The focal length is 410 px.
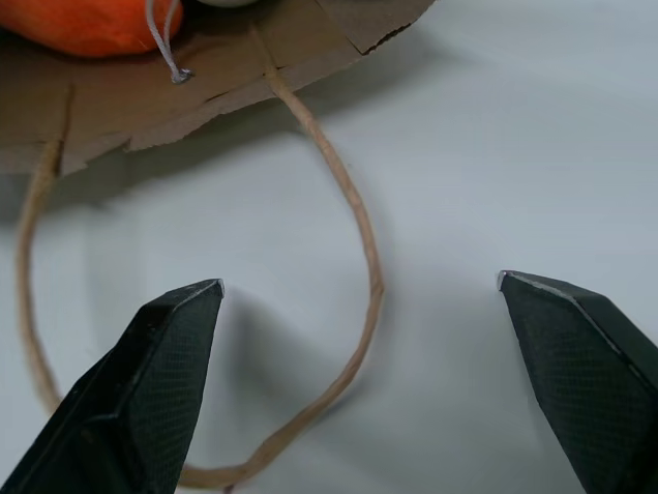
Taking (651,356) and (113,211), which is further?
(113,211)

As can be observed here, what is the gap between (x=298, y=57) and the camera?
0.127 metres

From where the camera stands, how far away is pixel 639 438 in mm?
59

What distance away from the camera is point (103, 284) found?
0.120 meters

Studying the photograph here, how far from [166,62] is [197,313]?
99 millimetres

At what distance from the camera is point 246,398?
0.100 metres

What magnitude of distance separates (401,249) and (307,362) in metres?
0.039

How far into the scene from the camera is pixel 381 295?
0.348 ft

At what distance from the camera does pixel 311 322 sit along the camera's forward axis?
10.6cm

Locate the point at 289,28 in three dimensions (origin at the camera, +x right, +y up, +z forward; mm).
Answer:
(-13, 73, 136)

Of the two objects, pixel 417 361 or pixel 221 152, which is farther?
pixel 221 152

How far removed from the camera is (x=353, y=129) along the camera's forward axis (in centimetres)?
13.7

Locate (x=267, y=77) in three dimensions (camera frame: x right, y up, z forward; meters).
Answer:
(-0.019, 0.053, 0.127)

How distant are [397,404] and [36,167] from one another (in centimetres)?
11.9

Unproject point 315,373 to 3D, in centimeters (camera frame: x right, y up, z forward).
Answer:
(-0.3, -3.1, 10.1)

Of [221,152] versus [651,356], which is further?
[221,152]

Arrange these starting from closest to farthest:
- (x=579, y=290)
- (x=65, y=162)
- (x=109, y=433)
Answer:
(x=109, y=433)
(x=579, y=290)
(x=65, y=162)

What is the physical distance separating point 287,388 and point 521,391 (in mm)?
55

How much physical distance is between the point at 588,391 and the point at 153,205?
0.125 metres

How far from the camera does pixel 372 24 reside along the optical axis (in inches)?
4.76

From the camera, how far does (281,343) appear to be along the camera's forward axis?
10.5cm

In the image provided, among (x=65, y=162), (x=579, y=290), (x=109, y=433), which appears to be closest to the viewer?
(x=109, y=433)
